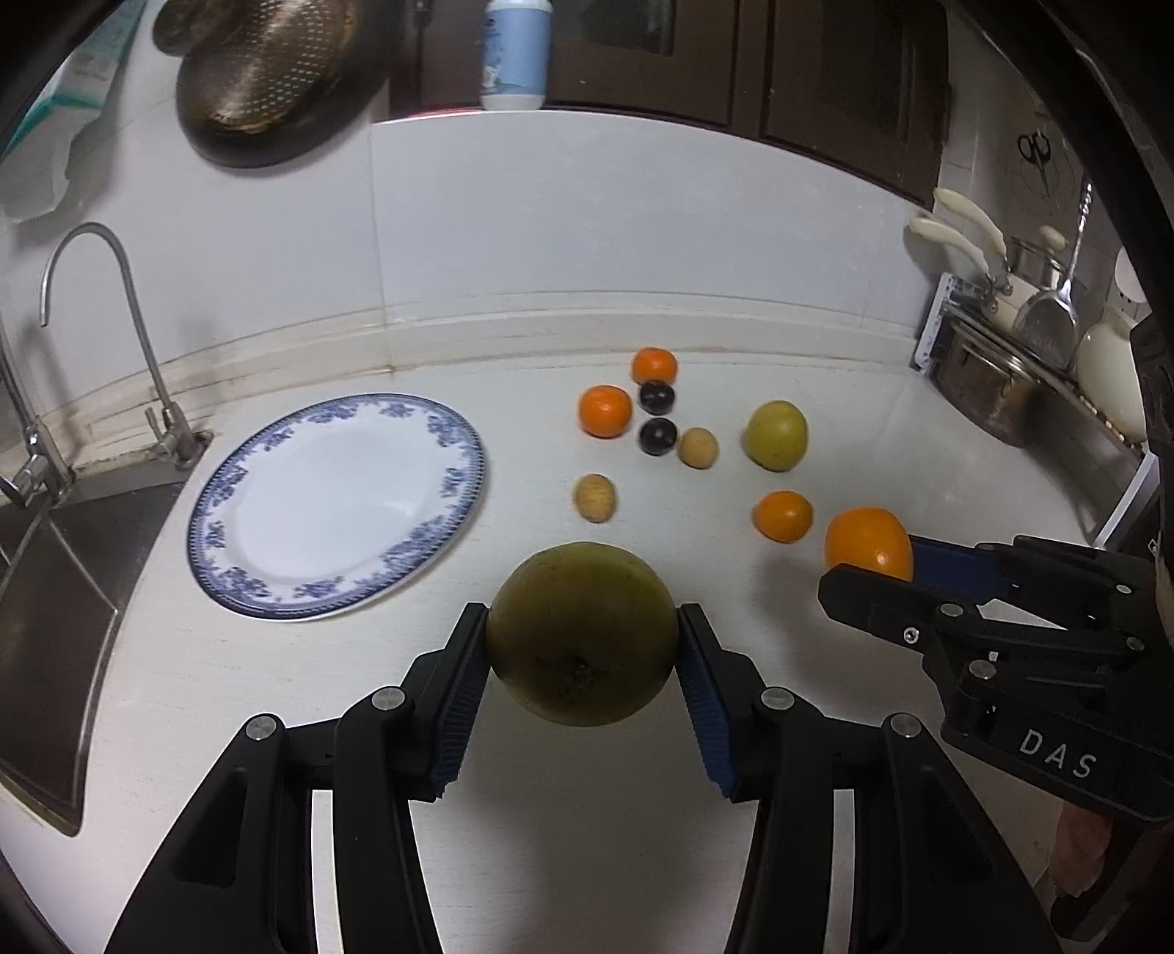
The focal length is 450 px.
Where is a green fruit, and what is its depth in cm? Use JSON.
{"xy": [580, 630], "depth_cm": 9.5}
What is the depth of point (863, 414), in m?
0.40
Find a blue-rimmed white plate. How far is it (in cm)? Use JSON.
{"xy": [336, 501], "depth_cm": 26.3}
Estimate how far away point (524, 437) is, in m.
0.33
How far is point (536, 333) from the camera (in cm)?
42.2
